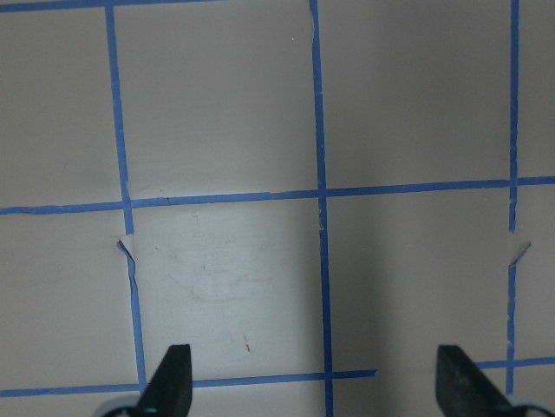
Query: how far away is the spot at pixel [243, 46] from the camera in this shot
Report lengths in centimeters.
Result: 47.9 cm
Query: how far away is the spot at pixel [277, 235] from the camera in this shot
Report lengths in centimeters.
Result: 50.6 cm
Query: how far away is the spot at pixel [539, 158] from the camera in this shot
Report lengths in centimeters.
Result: 50.2 cm
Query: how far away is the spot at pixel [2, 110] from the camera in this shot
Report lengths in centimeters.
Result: 48.1 cm
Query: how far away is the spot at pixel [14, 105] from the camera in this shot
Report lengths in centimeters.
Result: 48.1 cm
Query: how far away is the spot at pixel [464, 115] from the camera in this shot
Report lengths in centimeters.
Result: 49.4 cm
